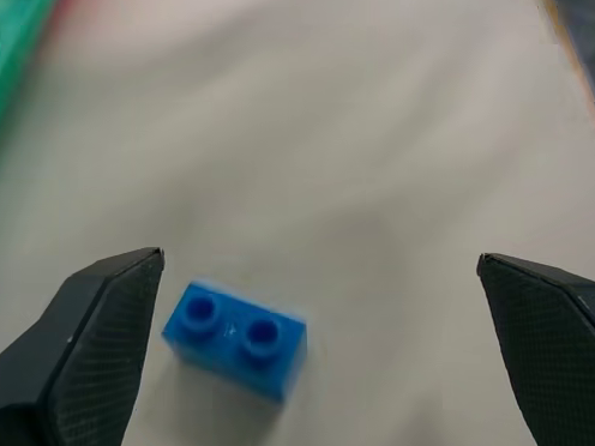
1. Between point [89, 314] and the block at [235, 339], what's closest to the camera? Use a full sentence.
Comparing point [89, 314] and the block at [235, 339], the smaller distance from the camera belongs to point [89, 314].
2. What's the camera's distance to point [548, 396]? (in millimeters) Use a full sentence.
The camera is separated from point [548, 396] by 76 millimeters.
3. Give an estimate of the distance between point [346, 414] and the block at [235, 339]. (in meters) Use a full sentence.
Taking depth into account, point [346, 414] and the block at [235, 339] are 0.035 meters apart.
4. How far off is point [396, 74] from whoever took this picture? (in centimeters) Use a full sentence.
The estimated depth of point [396, 74] from the camera is 18.9 centimeters.
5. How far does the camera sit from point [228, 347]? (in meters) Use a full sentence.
From the viewpoint of this photo, point [228, 347] is 0.110 meters away.
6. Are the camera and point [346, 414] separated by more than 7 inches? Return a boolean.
false
